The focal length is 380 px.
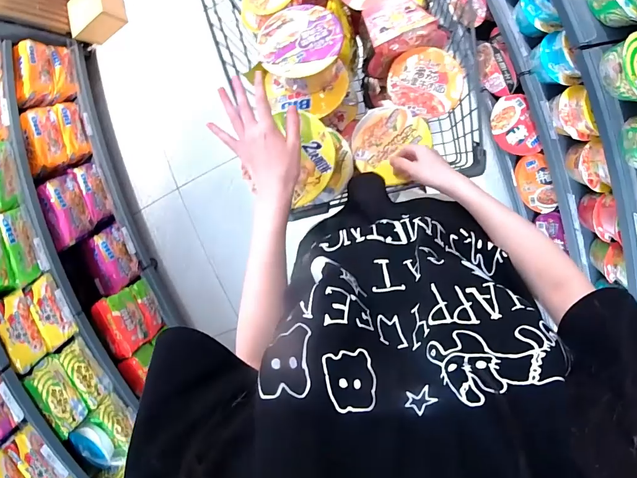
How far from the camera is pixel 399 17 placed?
54.9 centimetres

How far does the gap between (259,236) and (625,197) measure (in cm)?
64.1

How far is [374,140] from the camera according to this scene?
620 mm

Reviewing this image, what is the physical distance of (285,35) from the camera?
0.53m

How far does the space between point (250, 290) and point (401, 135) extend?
36.3cm

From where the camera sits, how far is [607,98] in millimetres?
494

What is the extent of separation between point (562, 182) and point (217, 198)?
45.00 inches

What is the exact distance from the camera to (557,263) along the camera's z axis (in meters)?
0.34

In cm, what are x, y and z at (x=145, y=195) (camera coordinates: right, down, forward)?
(-71.5, -17.4, 144.1)

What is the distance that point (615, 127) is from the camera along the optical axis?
50.3 centimetres

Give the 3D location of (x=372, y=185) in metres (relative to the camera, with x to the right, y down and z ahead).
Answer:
(0.072, -0.073, 0.511)

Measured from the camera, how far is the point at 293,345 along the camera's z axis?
0.24 m

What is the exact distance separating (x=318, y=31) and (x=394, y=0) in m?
0.17

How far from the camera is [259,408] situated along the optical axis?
215mm

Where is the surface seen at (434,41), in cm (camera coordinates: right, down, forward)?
(18.6, -35.0, 58.1)

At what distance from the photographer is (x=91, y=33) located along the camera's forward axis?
1.25 m

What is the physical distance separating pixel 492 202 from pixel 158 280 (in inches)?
53.64
